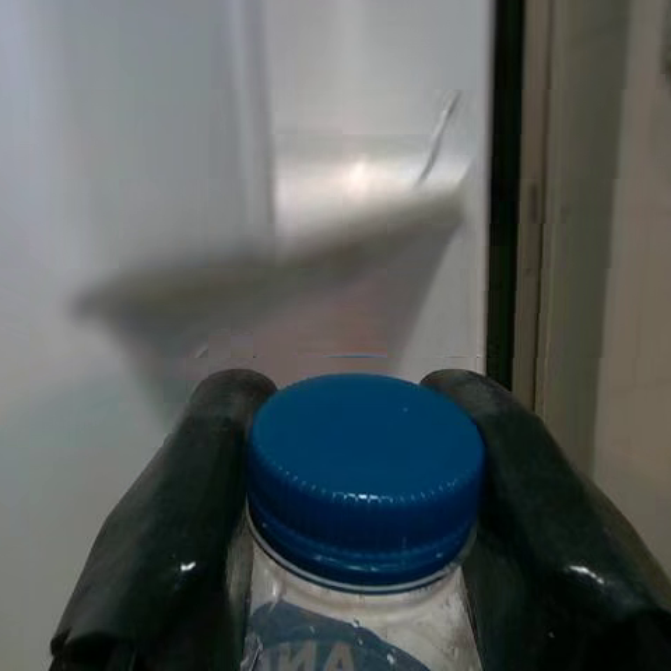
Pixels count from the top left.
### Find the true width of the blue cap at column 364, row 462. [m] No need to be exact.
Roughly 0.03 m.

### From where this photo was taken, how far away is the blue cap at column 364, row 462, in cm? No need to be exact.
Roughly 6 cm.

